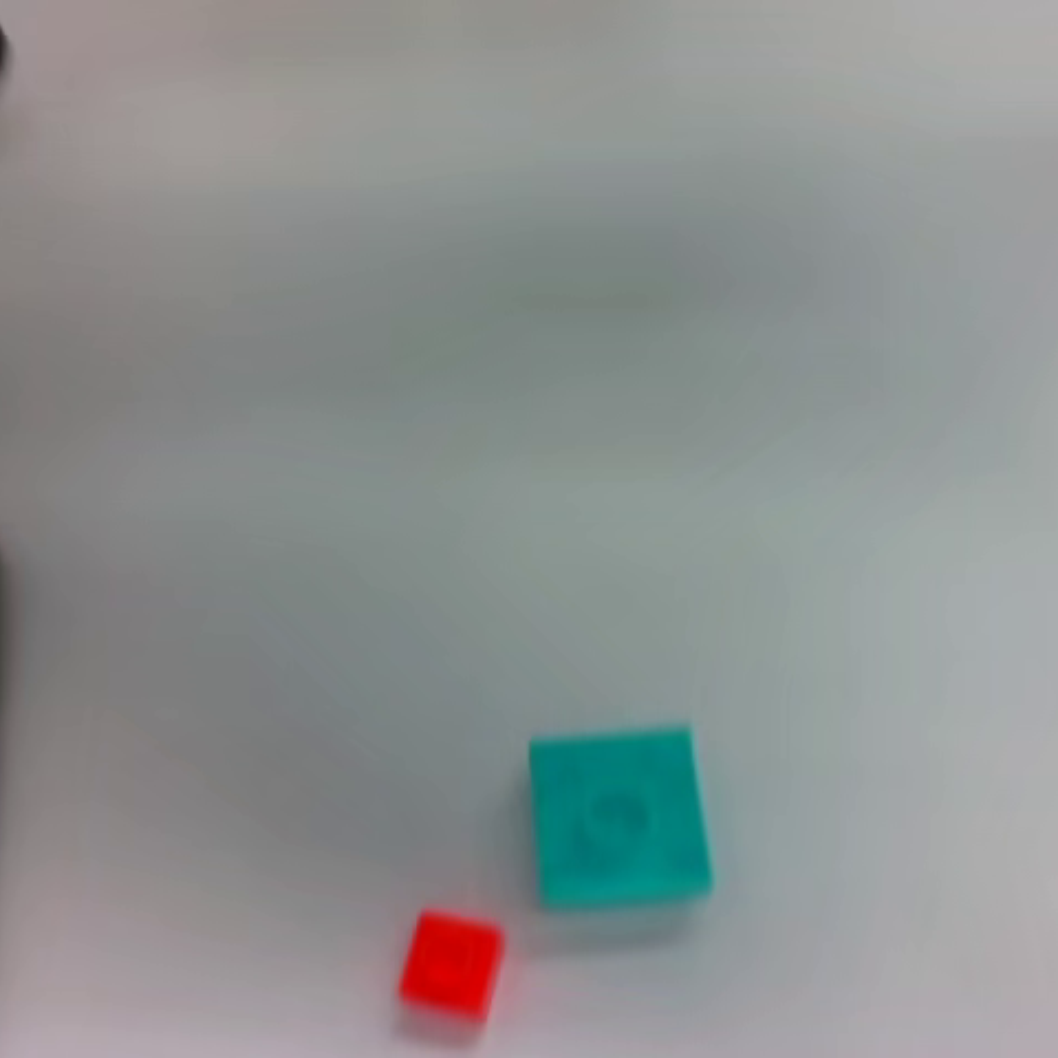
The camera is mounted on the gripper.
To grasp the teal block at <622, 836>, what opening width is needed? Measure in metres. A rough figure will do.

0.03 m.

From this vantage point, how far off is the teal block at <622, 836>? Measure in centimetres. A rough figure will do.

25 cm.

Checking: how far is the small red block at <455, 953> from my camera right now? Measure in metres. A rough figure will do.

0.25 m.

